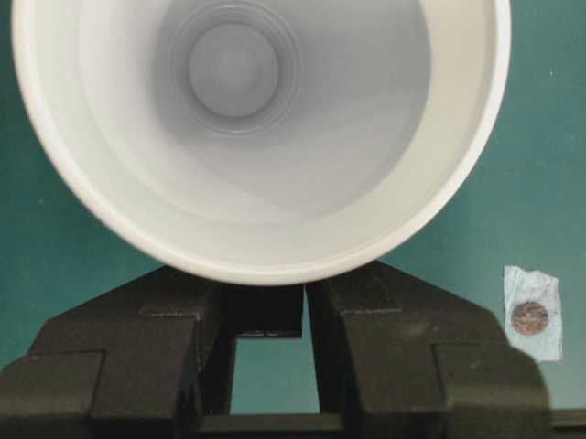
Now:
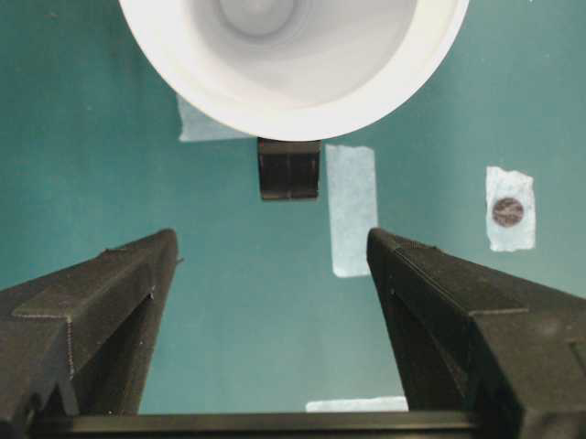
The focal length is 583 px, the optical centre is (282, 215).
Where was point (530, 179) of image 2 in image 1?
[555, 280]
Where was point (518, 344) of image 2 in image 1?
on the gripper
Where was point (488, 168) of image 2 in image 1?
[506, 268]
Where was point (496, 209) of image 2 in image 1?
[516, 315]
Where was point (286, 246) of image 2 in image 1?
[273, 359]
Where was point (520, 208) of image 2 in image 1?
[544, 314]
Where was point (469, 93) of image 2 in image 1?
[482, 183]
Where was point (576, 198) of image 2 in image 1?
out of view
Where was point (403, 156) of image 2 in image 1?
[407, 256]
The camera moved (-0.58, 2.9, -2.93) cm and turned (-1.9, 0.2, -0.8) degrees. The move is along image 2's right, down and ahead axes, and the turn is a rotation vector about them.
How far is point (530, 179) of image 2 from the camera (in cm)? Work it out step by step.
In image 1: (555, 280)
Lens distortion: small
With the camera's turn undone = (555, 280) rotated by (1.9, -0.2, 0.8) degrees = (551, 264)
Shift in y = 264 - 179 = 85 px
Pixels from centre = 264 - 215 = 49 px
Depth = (focal length * move down - pixels from centre * move ahead) / shift = (583 * 2.9 - 49 * (-2.93)) / 85 = (1690.7 - (-143.57)) / 85 = 1834.27 / 85 = 21.6 cm
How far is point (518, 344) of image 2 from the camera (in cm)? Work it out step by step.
In image 1: it moves with the camera, so can't triangulate
Depth by eye: about 7.9 cm
